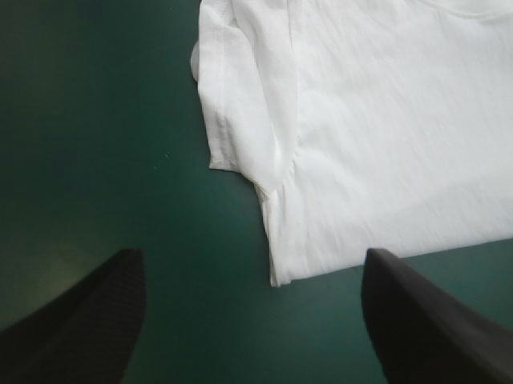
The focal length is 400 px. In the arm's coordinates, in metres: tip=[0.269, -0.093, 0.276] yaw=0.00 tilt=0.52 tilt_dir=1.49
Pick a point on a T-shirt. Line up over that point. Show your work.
T-shirt: pixel (362, 112)
Where the gripper would land: (244, 250)
Offset right in the image ≈ 0.103 m
Offset up in the image ≈ 0.112 m
Image right, in the arm's axes = (cos(yaw), sin(yaw)) = (cos(0.00), sin(0.00)) = (1.000, 0.000)
Image up, in the arm's axes = (-sin(yaw), cos(yaw)) = (0.000, 1.000)
Move = offset right * image right + offset up * image up = 0.103 * (1.000, 0.000) + 0.112 * (0.000, 1.000) = (0.103, 0.112) m
Target = tip + move = (0.269, -0.093) + (0.103, 0.112) = (0.372, 0.019) m
Distance to move = sqrt(0.103^2 + 0.112^2) = 0.152 m
Lined up to begin with (within 0.02 m)? 0.152 >= 0.02, so no
